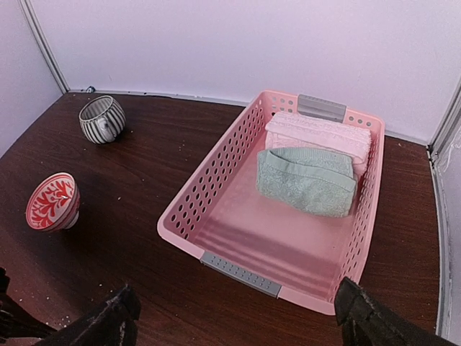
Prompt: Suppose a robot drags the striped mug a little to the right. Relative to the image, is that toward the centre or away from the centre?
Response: toward the centre

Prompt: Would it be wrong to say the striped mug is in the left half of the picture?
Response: no

